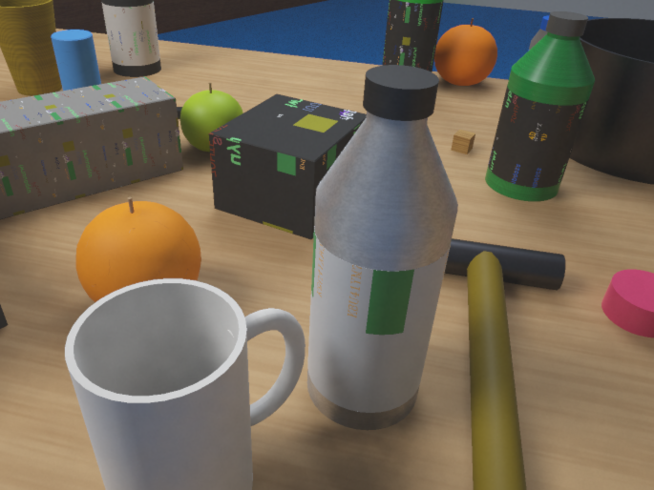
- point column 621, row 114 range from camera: 0.55 m.
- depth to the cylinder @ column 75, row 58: 0.60 m.
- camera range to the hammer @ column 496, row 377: 0.31 m.
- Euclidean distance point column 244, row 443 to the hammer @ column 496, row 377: 0.15 m.
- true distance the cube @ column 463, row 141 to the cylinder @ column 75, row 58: 0.42 m.
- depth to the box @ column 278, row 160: 0.43 m.
